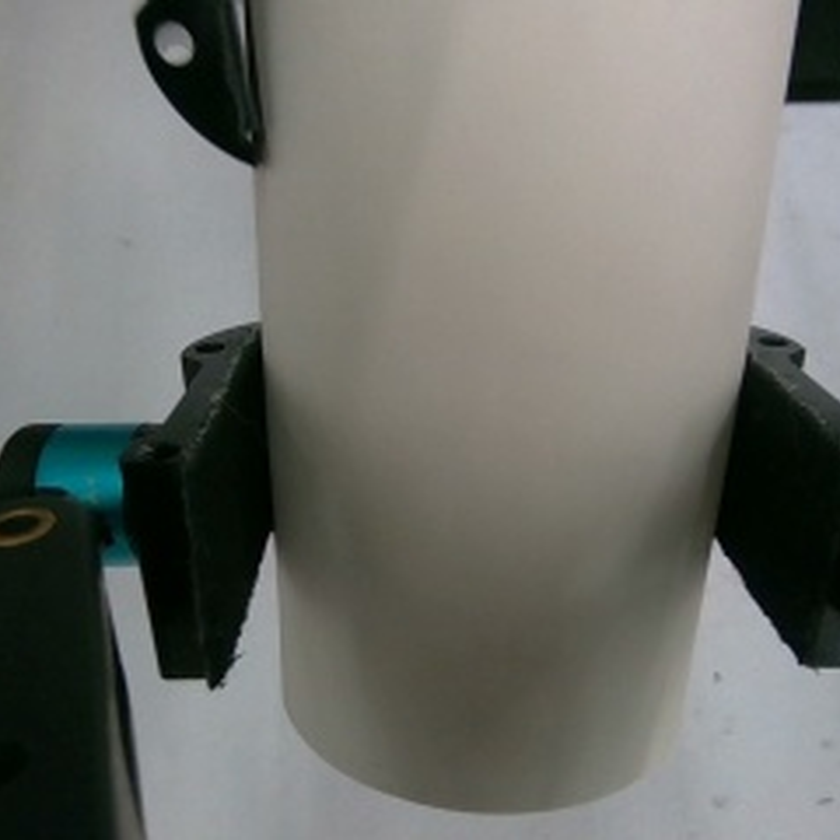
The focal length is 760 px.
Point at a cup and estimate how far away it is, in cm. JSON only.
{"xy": [505, 383], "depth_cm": 7.4}
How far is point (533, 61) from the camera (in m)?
0.064
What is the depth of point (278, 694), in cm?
18.4
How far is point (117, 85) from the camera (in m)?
0.217
